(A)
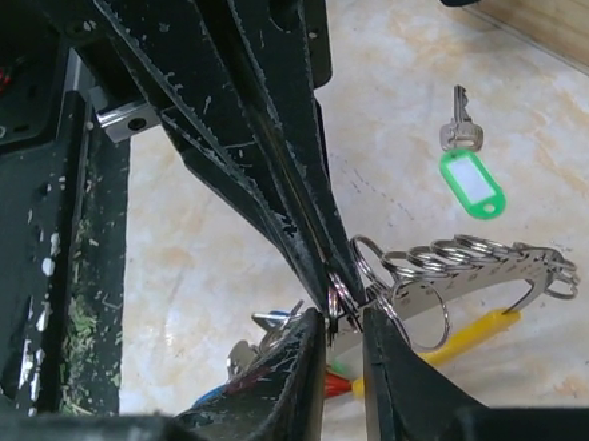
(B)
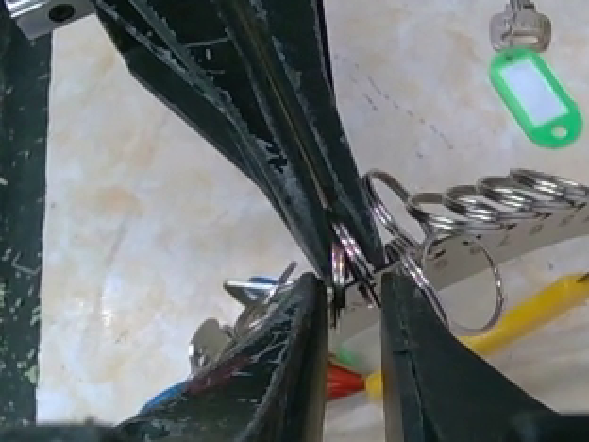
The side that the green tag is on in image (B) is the right.
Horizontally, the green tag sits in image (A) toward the right.
